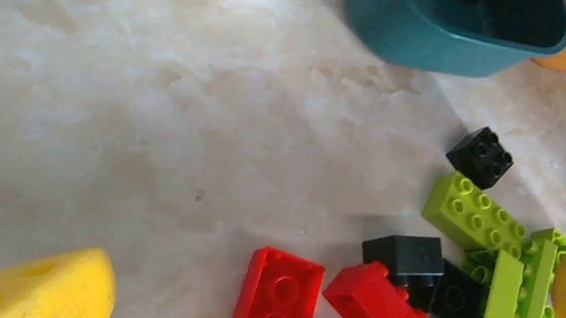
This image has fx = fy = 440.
does the gripper's pointing line pass within 1.2 inches of the dark teal plastic tub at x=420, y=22
Return a boolean.
Answer: false
Distance from the jaw tips to the dark teal plastic tub along the approach axis? Roughly is fine. Tell me briefly.
Answer: That'd be 7 inches.
